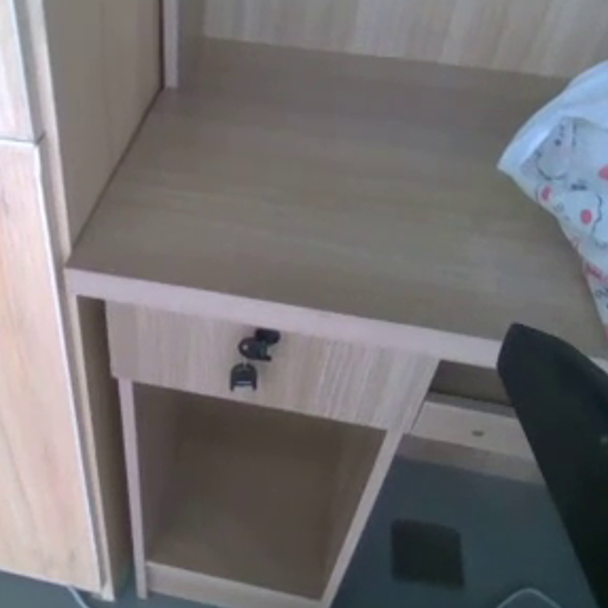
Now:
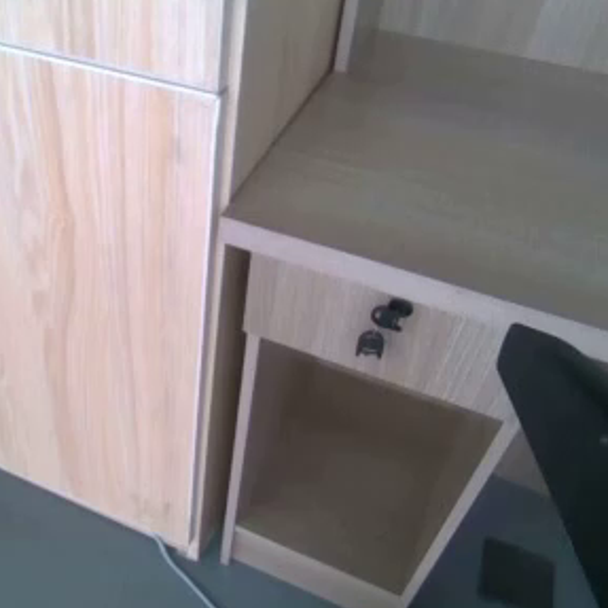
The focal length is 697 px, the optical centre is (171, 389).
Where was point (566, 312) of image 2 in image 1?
[427, 321]
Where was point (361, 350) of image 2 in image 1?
[235, 383]
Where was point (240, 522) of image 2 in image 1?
[150, 557]
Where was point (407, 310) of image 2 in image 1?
[274, 338]
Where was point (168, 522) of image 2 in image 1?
[75, 570]
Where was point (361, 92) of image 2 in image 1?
[195, 107]
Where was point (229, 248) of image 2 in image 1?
[81, 299]
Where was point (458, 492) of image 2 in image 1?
[356, 496]
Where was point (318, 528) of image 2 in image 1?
[229, 546]
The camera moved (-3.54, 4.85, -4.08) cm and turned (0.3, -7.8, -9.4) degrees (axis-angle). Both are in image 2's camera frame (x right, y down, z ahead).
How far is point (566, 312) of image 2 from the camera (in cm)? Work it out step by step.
In image 1: (427, 321)
Lens distortion: small
With the camera's turn undone = (427, 321) rotated by (-0.3, 7.8, 9.4) degrees = (549, 374)
Disparity in y = 374 - 312 = 62 px
Pixels from centre = 374 - 389 = -15 px
Depth = (focal length * move down - pixels from centre * move ahead) / disparity = (697 * 4.85 - (-15) * (-4.08)) / 62 = (3380.45 - 61.2) / 62 = 3319.25 / 62 = 53.5 cm
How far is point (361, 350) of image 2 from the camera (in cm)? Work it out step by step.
In image 1: (235, 383)
Lens distortion: small
With the camera's turn undone = (235, 383) rotated by (-0.3, 7.8, 9.4) degrees = (332, 405)
Disparity in y = 405 - 350 = 55 px
Pixels from centre = 405 - 389 = 16 px
Depth = (focal length * move down - pixels from centre * move ahead) / disparity = (697 * 4.85 - 16 * (-4.08)) / 55 = (3380.45 - (-65.28)) / 55 = 3445.73 / 55 = 62.6 cm
